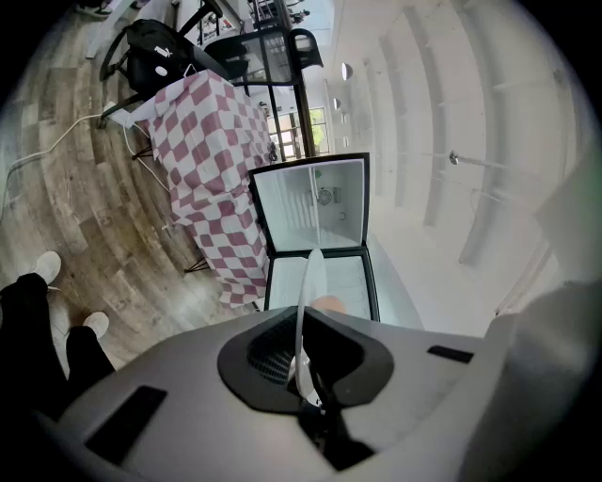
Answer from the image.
I wonder if the spot at (200, 219) is further away from the camera than the spot at (322, 199). Answer yes or no. Answer: no
distance camera the spot at (173, 196) Answer: 19.7 inches
Give the depth of the spot at (249, 255) relative to the camera. Answer: 23.5 inches
does the spot at (228, 267) exceed 10 inches in distance from the camera
Answer yes or no. Answer: yes
How far back from the lens is the spot at (221, 270)? Answer: 27.1 inches
So is the spot at (277, 297) further from the camera than 45 inches, would you say? Answer yes or no. Answer: no
